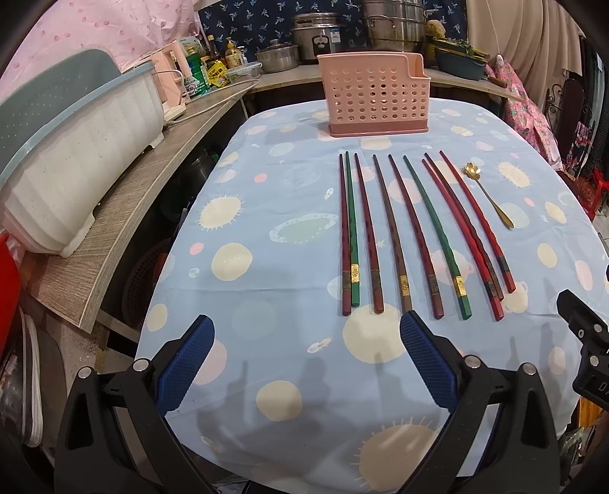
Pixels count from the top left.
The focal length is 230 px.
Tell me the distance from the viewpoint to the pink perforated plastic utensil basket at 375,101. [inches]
12.5 in.
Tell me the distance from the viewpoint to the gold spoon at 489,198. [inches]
9.2 in.
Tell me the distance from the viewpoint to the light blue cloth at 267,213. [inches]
11.0 in.
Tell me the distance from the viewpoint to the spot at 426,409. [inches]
4.9 in.
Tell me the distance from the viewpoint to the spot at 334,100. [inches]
12.8 in.
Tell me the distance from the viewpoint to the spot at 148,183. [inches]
10.9 in.
